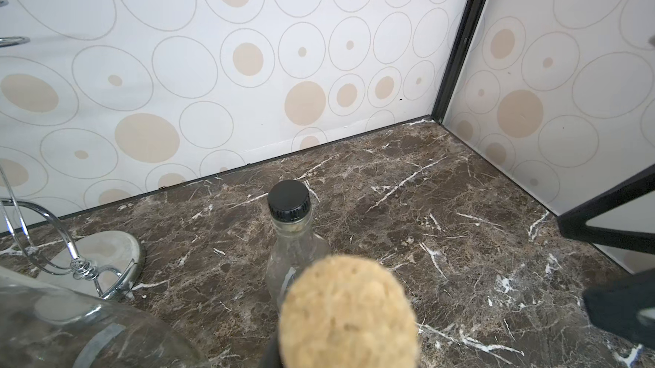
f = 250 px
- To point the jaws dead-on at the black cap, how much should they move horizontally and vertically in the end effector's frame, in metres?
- 0.030 m to the left; 0.004 m up.
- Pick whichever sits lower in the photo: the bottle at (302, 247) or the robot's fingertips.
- The robot's fingertips.
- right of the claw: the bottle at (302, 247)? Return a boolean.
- False
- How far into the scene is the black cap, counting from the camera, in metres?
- 0.166 m.
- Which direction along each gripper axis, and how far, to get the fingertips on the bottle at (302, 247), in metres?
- 0.026 m to the left; 0.040 m down; 0.089 m forward.
